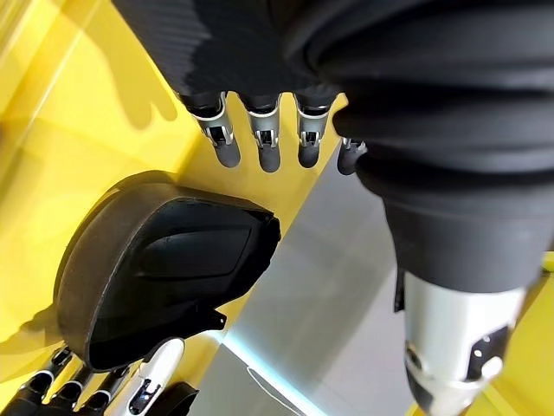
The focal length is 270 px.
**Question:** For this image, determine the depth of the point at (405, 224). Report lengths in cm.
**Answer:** 6 cm

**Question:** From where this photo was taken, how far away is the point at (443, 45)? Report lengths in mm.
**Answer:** 40 mm

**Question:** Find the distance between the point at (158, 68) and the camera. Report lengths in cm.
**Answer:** 8 cm

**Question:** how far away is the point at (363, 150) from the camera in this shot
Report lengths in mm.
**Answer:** 160 mm

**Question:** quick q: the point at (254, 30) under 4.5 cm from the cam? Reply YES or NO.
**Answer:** NO

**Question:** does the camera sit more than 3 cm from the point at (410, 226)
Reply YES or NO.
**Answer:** YES

